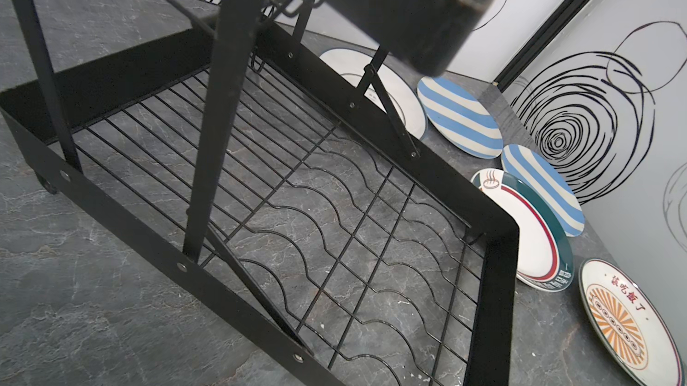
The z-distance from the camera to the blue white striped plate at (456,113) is 592 millimetres.
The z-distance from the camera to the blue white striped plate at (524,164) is 605 millimetres.
